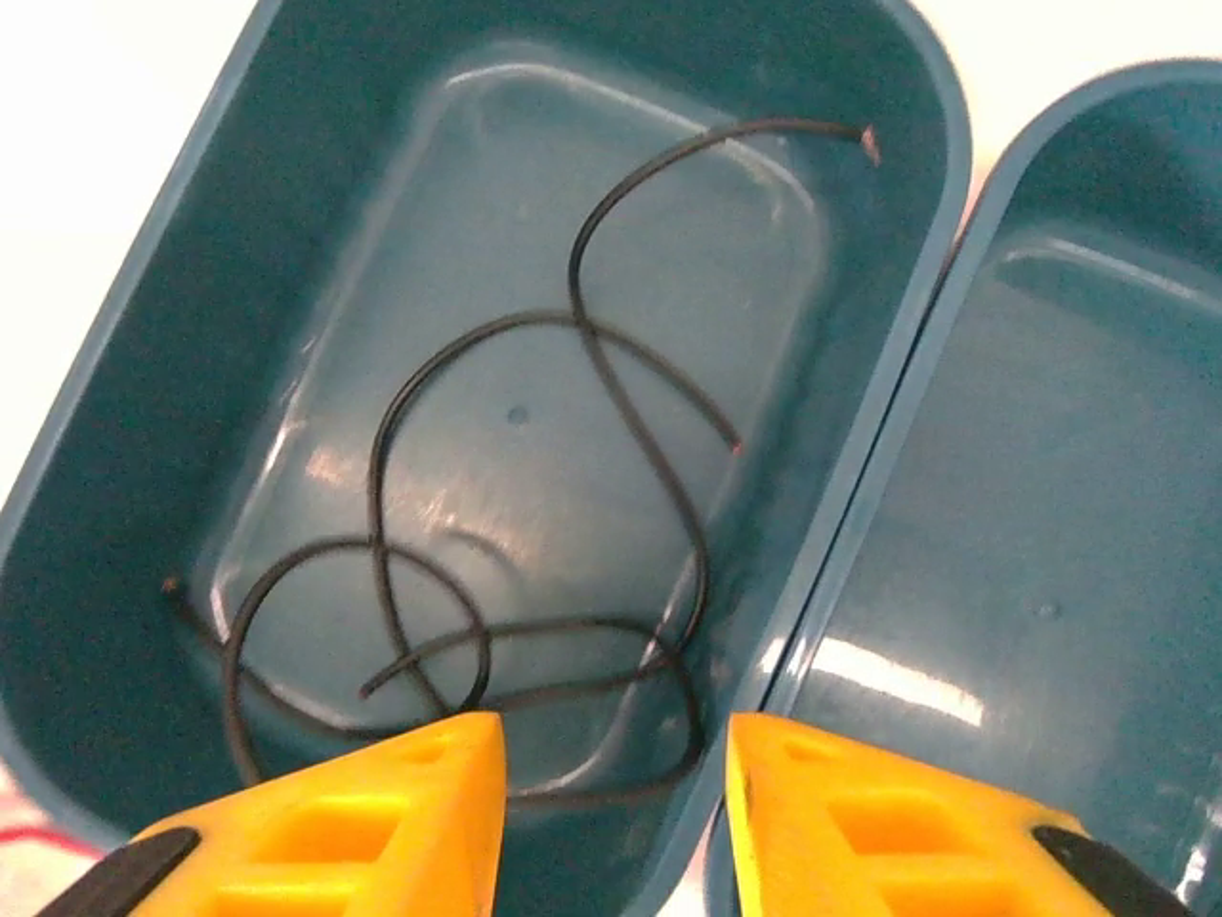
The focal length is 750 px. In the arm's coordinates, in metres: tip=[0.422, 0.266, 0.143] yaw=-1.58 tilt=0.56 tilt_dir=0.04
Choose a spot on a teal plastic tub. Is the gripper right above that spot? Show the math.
Teal plastic tub: at (388, 176)
Going straight down, the gripper lands at: (626, 638)
Offset right in the picture ~ -0.071 m
Offset up in the picture ~ 0.136 m
Picture right, in the arm's axes = (cos(yaw), sin(yaw)) = (cos(-1.58), sin(-1.58)) = (-0.009, -1.000)
Picture up, in the arm's axes = (-sin(yaw), cos(yaw)) = (1.000, -0.009)
Move = offset right * picture right + offset up * picture up = -0.071 * (-0.009, -1.000) + 0.136 * (1.000, -0.009) = (0.137, 0.070) m
Goal = tip + move = (0.422, 0.266) + (0.137, 0.070) = (0.559, 0.336) m
Length of the move = sqrt(0.137**2 + 0.070**2) = 0.154 m
Lined up (within 0.02 m)? 0.154 >= 0.02, so no
